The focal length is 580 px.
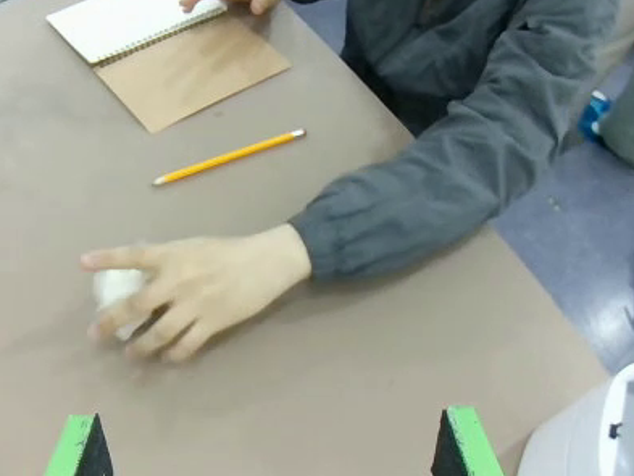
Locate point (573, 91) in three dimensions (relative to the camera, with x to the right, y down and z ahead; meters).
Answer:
(0.265, -0.152, 0.553)

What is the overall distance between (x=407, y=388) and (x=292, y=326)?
0.117 m

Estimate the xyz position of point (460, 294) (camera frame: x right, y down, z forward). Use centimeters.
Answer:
(14.3, 5.5, 56.8)

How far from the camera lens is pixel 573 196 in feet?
6.314

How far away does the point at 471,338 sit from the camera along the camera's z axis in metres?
0.542

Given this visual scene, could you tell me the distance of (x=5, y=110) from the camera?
2.015ft

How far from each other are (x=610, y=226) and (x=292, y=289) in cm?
170.6

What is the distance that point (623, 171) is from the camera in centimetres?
206.3

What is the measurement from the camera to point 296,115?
66.9cm

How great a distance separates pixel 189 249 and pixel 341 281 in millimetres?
160

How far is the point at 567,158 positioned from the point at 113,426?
1.982 m

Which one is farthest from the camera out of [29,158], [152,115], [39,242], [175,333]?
[152,115]

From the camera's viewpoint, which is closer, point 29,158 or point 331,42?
point 29,158

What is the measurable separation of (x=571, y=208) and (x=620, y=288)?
1.049ft

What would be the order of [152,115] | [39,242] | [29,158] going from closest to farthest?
1. [39,242]
2. [29,158]
3. [152,115]

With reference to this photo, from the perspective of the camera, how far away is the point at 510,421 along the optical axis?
50.0 centimetres

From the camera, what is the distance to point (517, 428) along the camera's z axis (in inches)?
19.55

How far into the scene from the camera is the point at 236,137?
63.6cm

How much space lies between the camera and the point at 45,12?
0.726 metres

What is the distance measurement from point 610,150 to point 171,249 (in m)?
2.129

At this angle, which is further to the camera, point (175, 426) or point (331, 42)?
point (331, 42)

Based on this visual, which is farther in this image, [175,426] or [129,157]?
[129,157]

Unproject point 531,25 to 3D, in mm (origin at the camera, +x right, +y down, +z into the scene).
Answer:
(227, -224, 561)
